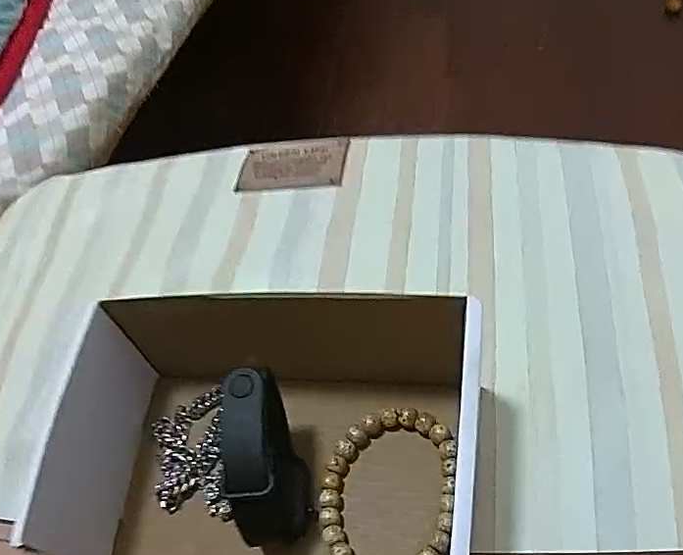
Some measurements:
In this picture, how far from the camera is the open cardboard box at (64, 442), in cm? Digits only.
24.6
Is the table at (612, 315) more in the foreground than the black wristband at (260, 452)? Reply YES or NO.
NO
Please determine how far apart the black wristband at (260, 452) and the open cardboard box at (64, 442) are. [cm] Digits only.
9.5
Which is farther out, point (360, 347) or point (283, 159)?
point (283, 159)
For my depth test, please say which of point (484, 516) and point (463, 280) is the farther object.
point (463, 280)
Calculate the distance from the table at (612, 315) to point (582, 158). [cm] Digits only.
12.9
